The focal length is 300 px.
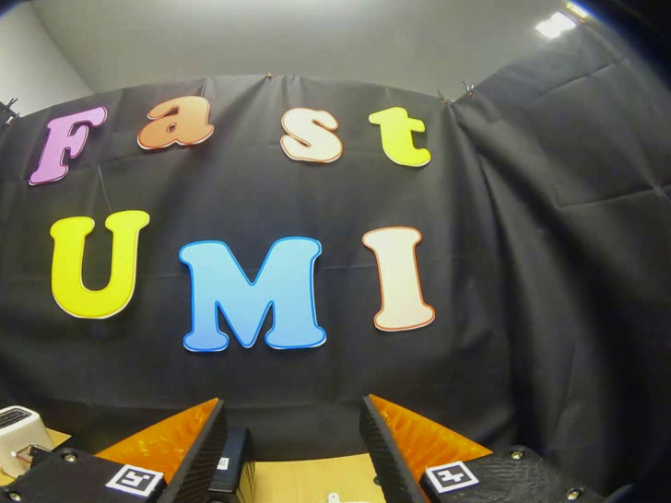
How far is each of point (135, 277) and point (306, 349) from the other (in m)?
0.461

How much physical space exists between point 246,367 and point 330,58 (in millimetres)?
1293

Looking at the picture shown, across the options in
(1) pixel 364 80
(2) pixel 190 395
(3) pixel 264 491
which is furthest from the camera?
(1) pixel 364 80

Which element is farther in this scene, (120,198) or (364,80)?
(364,80)

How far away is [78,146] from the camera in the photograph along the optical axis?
1.931ft

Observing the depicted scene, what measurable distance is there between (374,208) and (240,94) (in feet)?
1.900

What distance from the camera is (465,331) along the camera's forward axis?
2.355 feet

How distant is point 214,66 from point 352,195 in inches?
31.70

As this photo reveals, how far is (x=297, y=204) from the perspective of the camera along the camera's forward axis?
73.0cm

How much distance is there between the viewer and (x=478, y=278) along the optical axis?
761 millimetres

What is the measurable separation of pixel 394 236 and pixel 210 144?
569mm

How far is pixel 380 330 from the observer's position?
69.5cm

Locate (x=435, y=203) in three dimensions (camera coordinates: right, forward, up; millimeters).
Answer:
(294, 818, 162)

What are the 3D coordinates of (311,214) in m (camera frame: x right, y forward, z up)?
(-0.059, 0.734, 0.107)

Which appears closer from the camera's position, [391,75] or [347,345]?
[347,345]

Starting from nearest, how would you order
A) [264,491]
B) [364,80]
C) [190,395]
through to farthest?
1. [264,491]
2. [190,395]
3. [364,80]

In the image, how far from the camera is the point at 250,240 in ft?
2.231

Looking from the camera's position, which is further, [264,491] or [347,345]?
[347,345]

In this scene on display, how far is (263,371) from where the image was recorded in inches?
23.97

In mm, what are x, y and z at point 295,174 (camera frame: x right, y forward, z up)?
(-100, 749, 231)

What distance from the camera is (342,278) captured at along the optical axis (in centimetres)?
71.1

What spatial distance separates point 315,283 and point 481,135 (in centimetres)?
75.6

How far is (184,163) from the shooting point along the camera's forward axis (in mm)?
679
